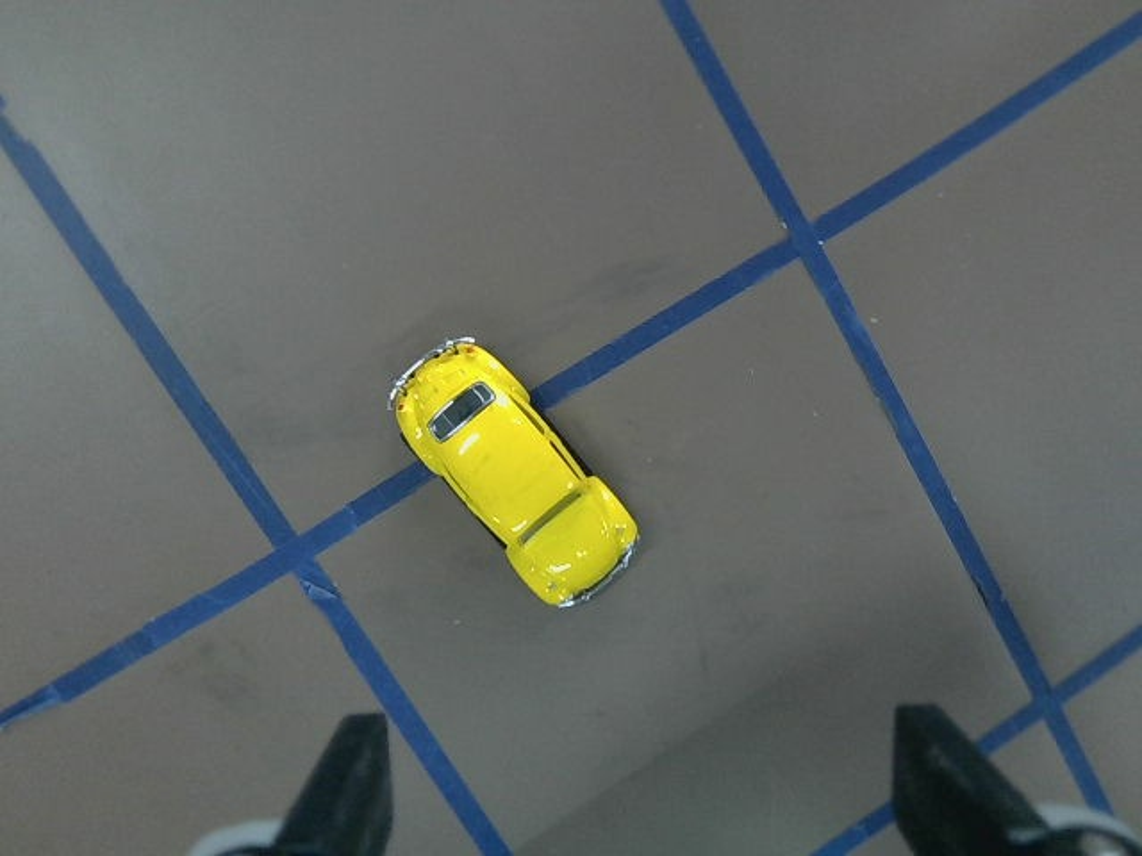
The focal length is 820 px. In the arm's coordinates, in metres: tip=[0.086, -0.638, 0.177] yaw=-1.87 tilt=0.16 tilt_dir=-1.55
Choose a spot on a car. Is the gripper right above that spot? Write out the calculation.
Car: at (470, 423)
Where the gripper would land: (547, 568)
Error right in the image ~ -0.028 m
Error up in the image ~ 0.055 m
Image right, in the arm's axes = (cos(yaw), sin(yaw)) = (cos(-1.87), sin(-1.87)) = (-0.295, -0.956)
Image up, in the arm's axes = (-sin(yaw), cos(yaw)) = (0.956, -0.295)
Move = error right * image right + error up * image up = -0.028 * (-0.295, -0.956) + 0.055 * (0.956, -0.295) = (0.061, 0.011) m
New position = tip + move = (0.086, -0.638) + (0.061, 0.011) = (0.147, -0.627) m
Length of the move = sqrt(0.061**2 + 0.011**2) = 0.062 m
Lined up (within 0.02 m)? 0.062 >= 0.02, so no
